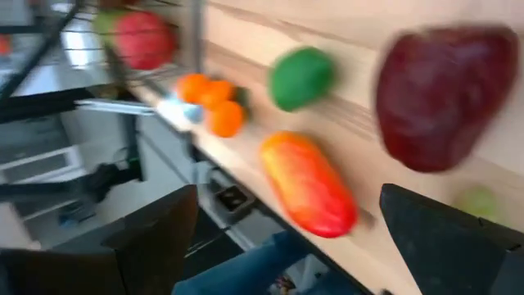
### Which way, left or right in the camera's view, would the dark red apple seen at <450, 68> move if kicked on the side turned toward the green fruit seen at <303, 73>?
Right

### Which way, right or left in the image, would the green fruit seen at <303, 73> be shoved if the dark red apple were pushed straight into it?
Left

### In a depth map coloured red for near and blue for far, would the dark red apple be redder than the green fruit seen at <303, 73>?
Yes

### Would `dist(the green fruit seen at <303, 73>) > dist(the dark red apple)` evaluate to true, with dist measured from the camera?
Yes

